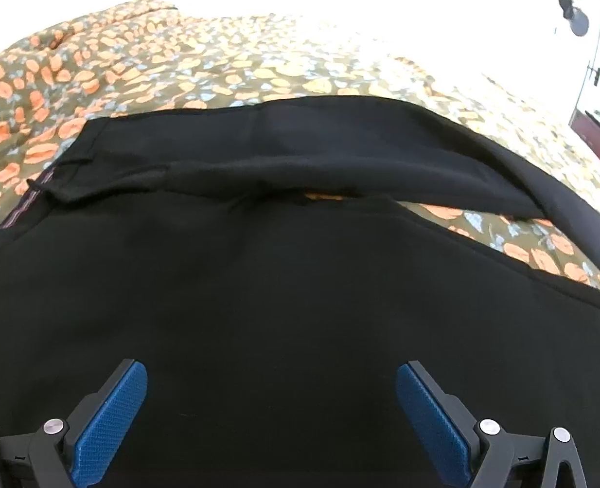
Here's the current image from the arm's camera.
Distance of the spot at pixel (150,192) from the lens? Answer: 0.192 metres
Depth check: is the spot at pixel (214,260) in front of the spot at pixel (174,347) from the camera's point of view? Reply YES or NO. Answer: NO
Not the pixel distance, the real one: how far is the spot at pixel (150,192) from the spot at pixel (369,328)? Answer: 0.168 metres
Depth comparison between the spot at pixel (256,430) and the spot at pixel (369,328): which is farther? Answer: the spot at pixel (369,328)
I want to know how far the spot at pixel (377,143) is from the camera. Answer: 0.260 metres
From this vantage point, how far off is the spot at pixel (37,355)? Answer: 0.106 metres
